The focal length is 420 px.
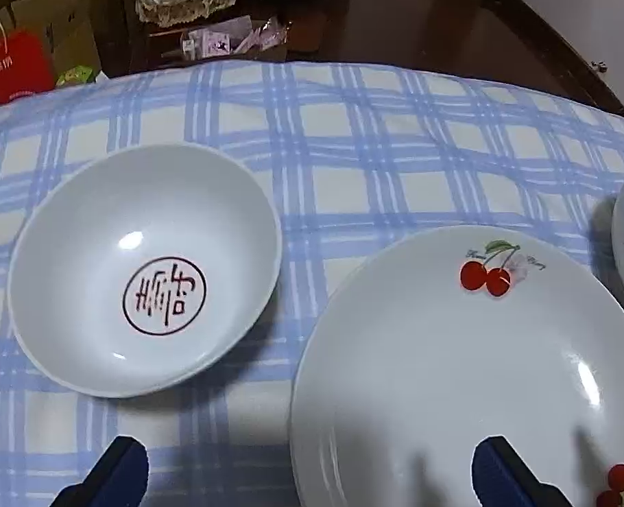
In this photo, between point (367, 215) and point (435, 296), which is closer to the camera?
point (435, 296)

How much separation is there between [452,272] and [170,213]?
13.7 centimetres

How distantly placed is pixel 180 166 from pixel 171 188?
0.01 metres

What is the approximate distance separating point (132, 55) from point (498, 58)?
120.6 centimetres

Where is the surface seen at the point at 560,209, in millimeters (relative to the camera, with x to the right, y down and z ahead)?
(166, -36, 250)

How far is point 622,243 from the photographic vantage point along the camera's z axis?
20.6 centimetres

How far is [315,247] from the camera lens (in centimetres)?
20.7

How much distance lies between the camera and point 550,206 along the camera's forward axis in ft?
0.82

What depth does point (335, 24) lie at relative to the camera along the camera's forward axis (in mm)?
1228

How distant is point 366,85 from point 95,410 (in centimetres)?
26.2

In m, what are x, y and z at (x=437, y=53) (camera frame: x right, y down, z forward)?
(0.398, -0.664, 1.232)

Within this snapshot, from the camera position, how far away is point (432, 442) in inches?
6.46

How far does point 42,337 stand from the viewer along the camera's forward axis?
0.14 m

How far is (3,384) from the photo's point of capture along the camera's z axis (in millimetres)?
154

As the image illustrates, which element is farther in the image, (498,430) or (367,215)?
(367,215)

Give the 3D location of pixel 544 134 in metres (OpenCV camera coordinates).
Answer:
(0.179, -0.100, 0.286)

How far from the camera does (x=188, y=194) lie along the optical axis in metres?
0.19

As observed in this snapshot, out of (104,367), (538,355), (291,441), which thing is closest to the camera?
(291,441)

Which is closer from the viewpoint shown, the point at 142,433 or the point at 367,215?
the point at 142,433

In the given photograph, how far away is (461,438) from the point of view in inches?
6.51

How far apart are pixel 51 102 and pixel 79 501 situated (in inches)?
11.59

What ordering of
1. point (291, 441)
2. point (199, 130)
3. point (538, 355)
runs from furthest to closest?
point (199, 130)
point (538, 355)
point (291, 441)

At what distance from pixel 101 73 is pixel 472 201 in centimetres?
106.3
